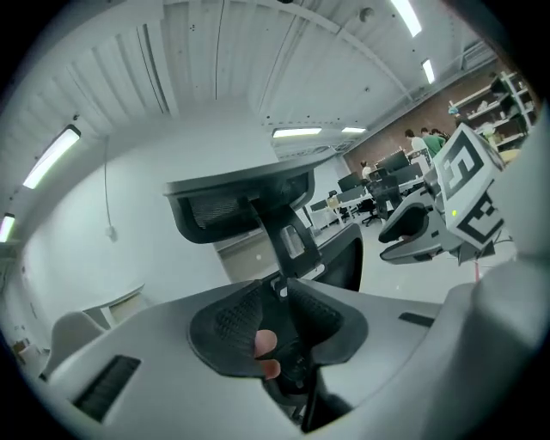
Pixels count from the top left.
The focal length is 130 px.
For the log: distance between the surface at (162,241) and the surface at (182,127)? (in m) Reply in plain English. The actual distance between the surface at (162,241) and the surface at (182,127) is close to 1.250 meters.
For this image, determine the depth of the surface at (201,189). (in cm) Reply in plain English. The surface at (201,189) lies at roughly 13.5 centimeters from the camera.
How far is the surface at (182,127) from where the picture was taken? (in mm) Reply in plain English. The surface at (182,127) is at a depth of 1103 millimeters.
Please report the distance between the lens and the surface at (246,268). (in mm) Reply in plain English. The z-distance from the camera to the surface at (246,268) is 1105 millimeters.
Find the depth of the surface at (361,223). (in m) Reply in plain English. The range from the camera to the surface at (361,223) is 3.123 meters.
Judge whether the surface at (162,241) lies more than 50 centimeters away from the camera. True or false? True
